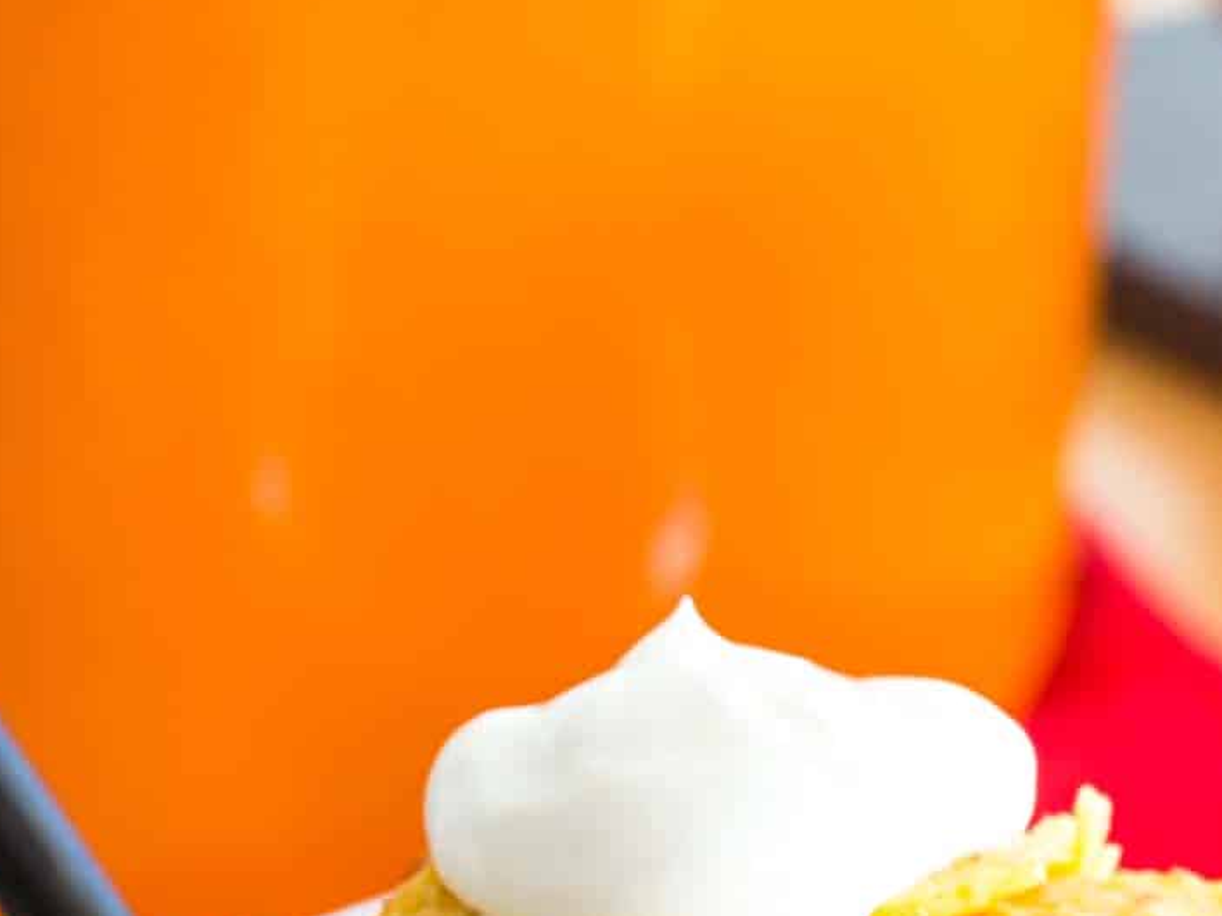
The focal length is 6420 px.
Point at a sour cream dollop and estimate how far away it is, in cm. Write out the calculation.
Pixel: (707, 820)
Edge pixels: (439, 877), (1031, 752)
Size in the image = √((1031 - 439)² + (877 - 752)²) = 605 px
Actual size ≈ 4.0 cm
Distance = focal length × actual size / size in the image = 6420 × 4.0 / 605 = 42.4 cm
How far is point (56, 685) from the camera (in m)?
0.580
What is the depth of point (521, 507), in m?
0.596
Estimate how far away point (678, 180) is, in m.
0.591
